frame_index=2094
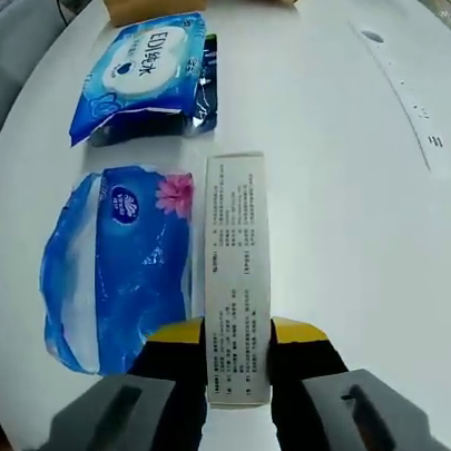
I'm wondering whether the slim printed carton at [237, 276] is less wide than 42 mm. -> yes
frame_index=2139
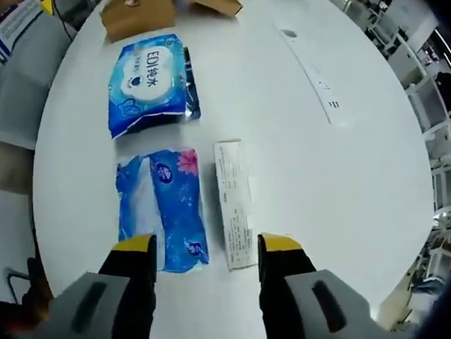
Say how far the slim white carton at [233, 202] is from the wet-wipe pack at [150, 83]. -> Roughly 178 mm.
